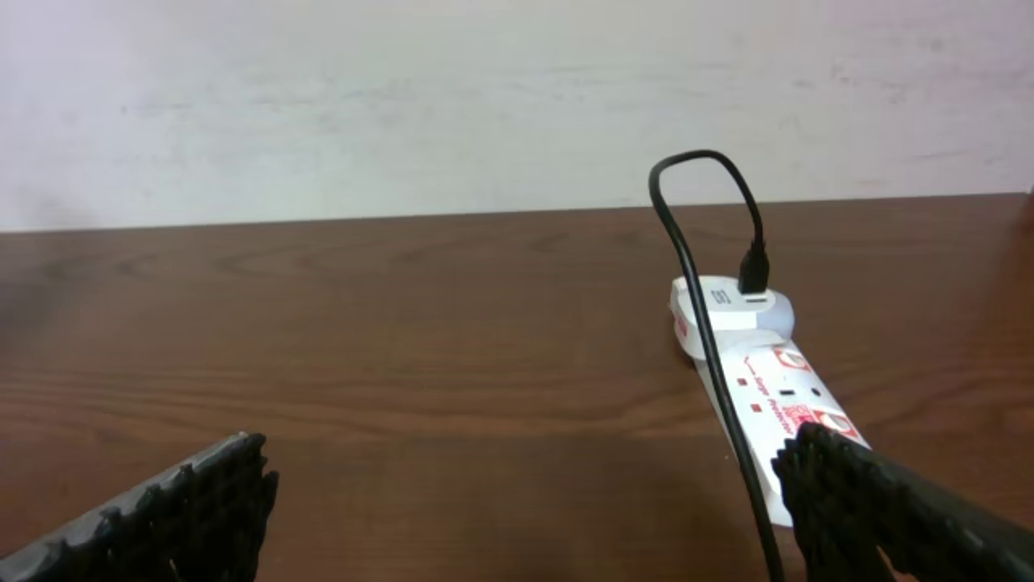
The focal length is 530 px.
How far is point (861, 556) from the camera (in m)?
0.08
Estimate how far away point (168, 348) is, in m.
0.42
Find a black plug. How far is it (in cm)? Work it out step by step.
Location: (755, 259)
Endpoints: (753, 241), (753, 293)
Size in the image = 293 − 241 = 52 px
Actual size ≈ 3.3 cm
Depth = focal length × actual size / size in the image = 530 × 3.3 / 52 = 33.6 cm
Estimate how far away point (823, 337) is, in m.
0.38
